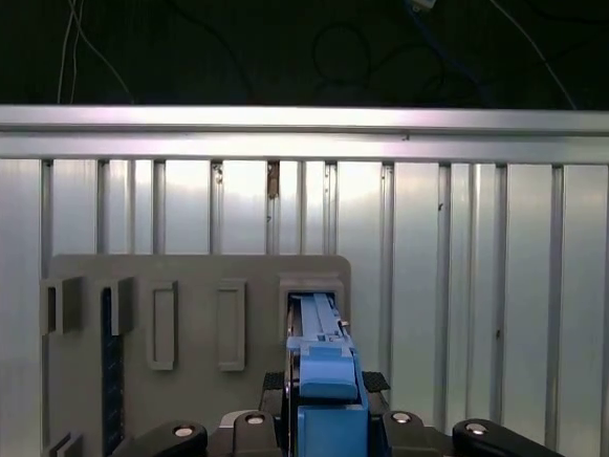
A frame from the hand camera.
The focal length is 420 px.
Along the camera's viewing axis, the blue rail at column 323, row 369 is 13.1 cm out.
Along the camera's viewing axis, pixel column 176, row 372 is 28.1 cm out.
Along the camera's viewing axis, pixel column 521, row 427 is 29.4 cm out.
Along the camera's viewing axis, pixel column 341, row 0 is 110.2 cm out.
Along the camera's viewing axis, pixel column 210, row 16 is 110.1 cm out.
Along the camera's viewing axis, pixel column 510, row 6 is 111.0 cm out.
